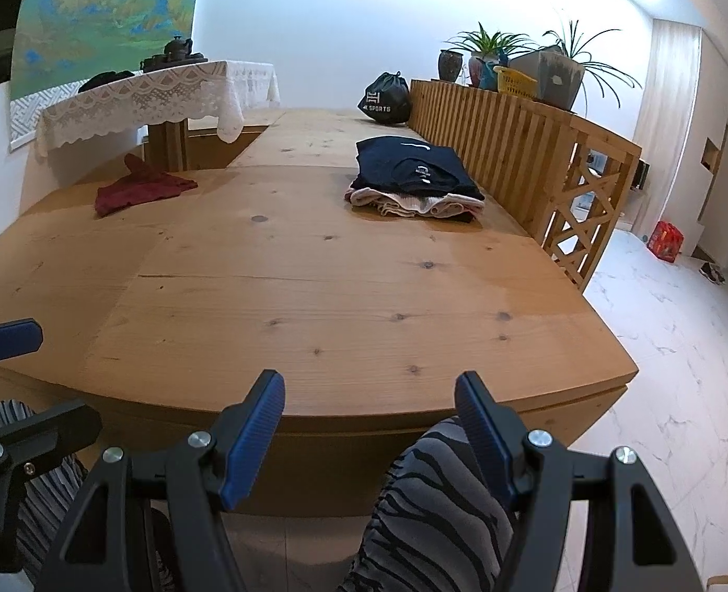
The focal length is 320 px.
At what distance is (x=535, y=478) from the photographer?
6.2cm

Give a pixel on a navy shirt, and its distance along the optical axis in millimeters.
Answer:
(415, 172), 604 millimeters

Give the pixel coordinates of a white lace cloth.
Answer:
(159, 97)

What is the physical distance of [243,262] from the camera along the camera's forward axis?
42.1cm

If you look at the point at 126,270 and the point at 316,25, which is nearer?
the point at 126,270

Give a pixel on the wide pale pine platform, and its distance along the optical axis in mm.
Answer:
[315,308], 365 mm

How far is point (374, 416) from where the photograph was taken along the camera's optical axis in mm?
267

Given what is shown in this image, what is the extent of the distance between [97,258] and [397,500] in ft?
1.802

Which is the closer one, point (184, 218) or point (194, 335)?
point (194, 335)

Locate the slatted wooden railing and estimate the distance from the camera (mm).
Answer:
(514,151), 641 mm

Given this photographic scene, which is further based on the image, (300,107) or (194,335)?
(300,107)

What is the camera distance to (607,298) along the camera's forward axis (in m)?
1.292

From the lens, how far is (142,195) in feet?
1.839

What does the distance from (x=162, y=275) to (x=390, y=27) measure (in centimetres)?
205.1

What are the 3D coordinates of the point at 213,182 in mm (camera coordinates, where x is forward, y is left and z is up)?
(651, 349, 259)

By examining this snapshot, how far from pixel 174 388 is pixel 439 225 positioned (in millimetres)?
499

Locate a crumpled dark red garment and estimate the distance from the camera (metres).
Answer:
(143,191), 0.564 metres

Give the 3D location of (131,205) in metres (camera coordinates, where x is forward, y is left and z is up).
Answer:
(0.545, 0.508, 0.192)

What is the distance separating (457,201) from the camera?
22.38 inches

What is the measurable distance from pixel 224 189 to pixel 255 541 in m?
0.732

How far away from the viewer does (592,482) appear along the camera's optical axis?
2.32 inches

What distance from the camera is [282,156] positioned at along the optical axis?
2.738 ft
